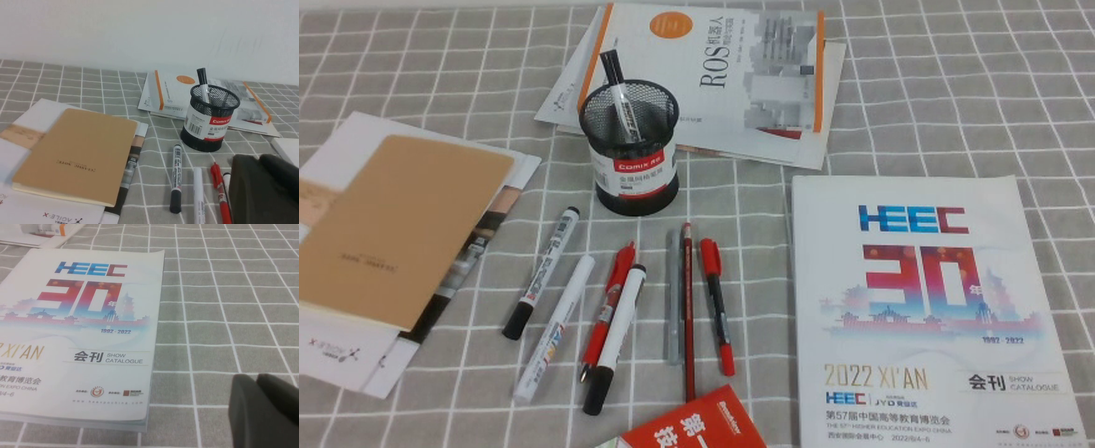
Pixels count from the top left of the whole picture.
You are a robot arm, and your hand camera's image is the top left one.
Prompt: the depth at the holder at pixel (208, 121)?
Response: 0.506 m

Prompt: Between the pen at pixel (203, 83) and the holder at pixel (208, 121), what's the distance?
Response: 0.072 m

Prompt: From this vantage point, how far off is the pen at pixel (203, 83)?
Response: 0.522 m

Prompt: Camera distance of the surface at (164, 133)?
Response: 0.567 m

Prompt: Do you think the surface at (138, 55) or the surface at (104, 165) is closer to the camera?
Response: the surface at (104, 165)

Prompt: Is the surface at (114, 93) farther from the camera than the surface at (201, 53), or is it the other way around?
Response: the surface at (201, 53)

